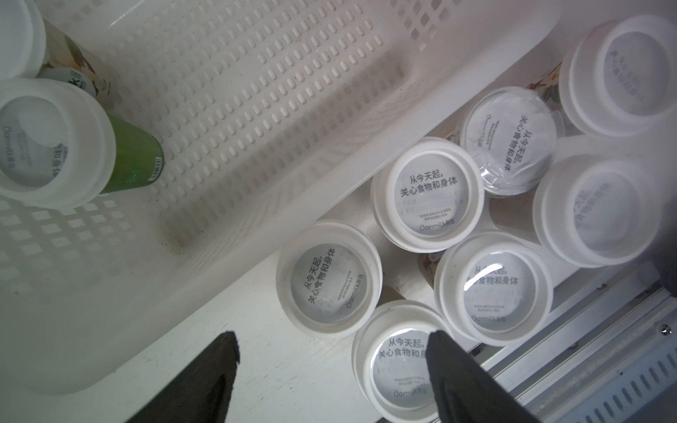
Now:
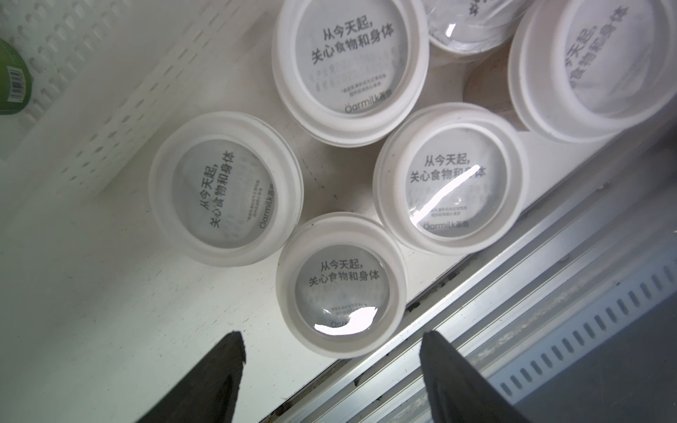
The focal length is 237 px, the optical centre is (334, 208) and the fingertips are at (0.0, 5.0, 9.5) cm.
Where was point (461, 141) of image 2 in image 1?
[501, 259]
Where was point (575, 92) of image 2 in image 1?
[579, 233]
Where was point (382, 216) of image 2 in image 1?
[441, 307]
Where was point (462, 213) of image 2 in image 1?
[500, 311]
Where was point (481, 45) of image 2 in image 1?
[512, 191]
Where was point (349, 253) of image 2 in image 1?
[414, 334]
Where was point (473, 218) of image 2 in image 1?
[509, 315]
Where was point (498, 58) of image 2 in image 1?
[521, 197]
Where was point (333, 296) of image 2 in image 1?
[397, 368]
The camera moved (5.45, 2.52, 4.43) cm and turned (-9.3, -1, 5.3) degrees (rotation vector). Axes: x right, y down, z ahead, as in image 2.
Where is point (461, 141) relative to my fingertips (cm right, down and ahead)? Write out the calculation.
Match in image 1: (501, 259)
Lens distortion: small, but non-square pixels can throw off triangulation
Depth by eye ~ 11.5 cm
Right of the camera ~ 6.2 cm
Down from the camera ~ -3.0 cm
Offset = (right, down, depth) - fingertips = (6.2, -3.0, 11.5) - (0.0, 5.0, 9.5) = (6.2, -8.0, 2.0) cm
Between the fingers? no
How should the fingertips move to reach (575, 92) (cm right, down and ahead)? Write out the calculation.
Match in image 1: (579, 233)
Lens distortion: small, but non-square pixels can throw off triangulation
Depth by eye ~ 10.6 cm
Right of the camera ~ 10.8 cm
Down from the camera ~ -4.9 cm
Offset = (right, down, depth) - fingertips = (10.8, -4.9, 10.6) - (0.0, 5.0, 9.5) = (10.8, -9.9, 1.1) cm
Between the fingers? no
